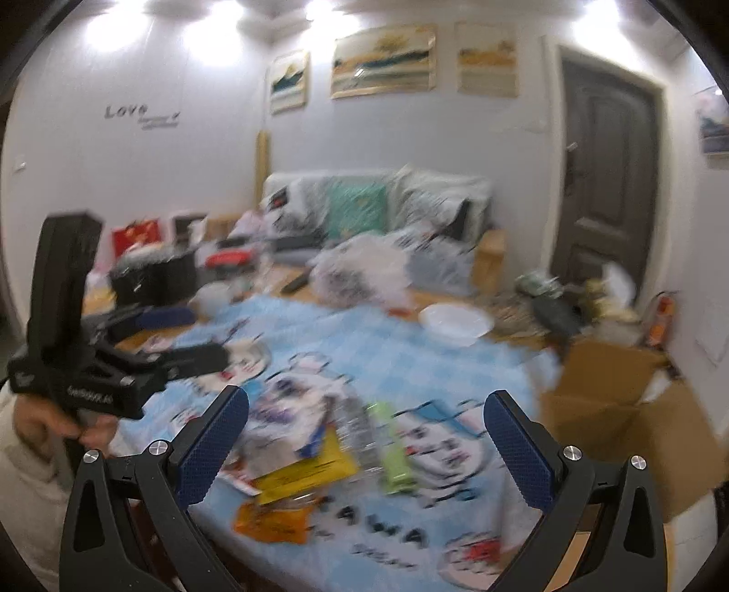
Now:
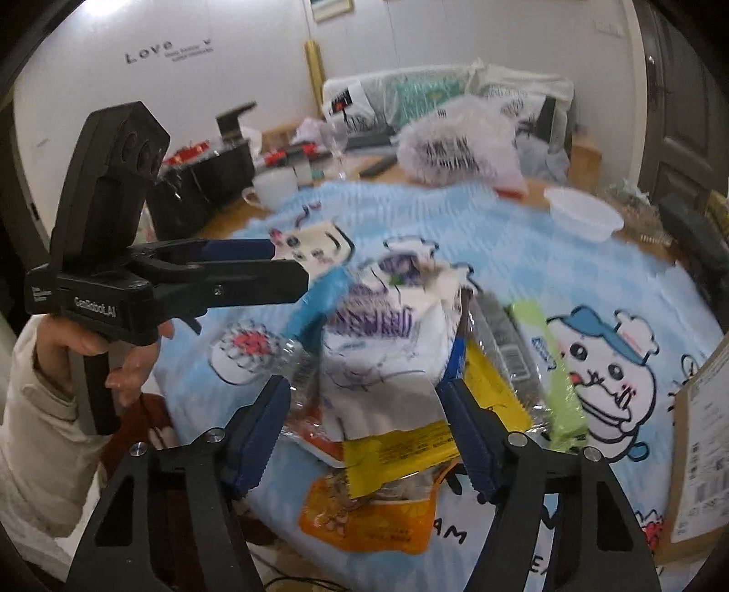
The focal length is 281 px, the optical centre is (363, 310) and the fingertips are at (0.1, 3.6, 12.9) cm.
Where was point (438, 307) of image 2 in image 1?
[303, 409]
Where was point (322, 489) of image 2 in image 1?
[246, 507]
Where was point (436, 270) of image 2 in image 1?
[307, 389]
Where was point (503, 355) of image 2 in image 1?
[354, 436]
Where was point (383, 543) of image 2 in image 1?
[281, 536]
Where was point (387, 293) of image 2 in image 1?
[278, 401]
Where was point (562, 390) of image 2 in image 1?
[397, 456]
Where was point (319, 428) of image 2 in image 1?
[243, 473]
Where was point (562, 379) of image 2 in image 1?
[397, 450]
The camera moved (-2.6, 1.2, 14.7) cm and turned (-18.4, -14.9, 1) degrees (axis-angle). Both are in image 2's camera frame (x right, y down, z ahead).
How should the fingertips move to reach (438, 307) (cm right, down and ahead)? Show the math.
Same point in image 1: (303, 409)
Lens distortion: too large to triangulate
Estimated depth ≈ 15.1 cm
Right of the camera = (x − centre x) × depth ÷ focal length = (438 − 363) × 15.1 ÷ 281 = 4.0 cm
Down from the camera = (y − centre y) × depth ÷ focal length = (307 − 310) × 15.1 ÷ 281 = -0.2 cm
From the fingertips = (right, down, depth) − fingertips = (4.0, -0.2, 15.1) − (0.1, 3.6, 12.9) = (3.9, -3.8, 2.2) cm
Between the fingers? no
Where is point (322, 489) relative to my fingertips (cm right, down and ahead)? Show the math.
Same point in image 1: (246, 507)
Lens distortion: too large to triangulate
Estimated depth ≈ 14.3 cm
Right of the camera ≈ -2.5 cm
Down from the camera ≈ 10.7 cm
From the fingertips = (right, down, depth) − fingertips = (-2.5, 10.7, 14.3) − (0.1, 3.6, 12.9) = (-2.6, 7.1, 1.4) cm
Between the fingers? no
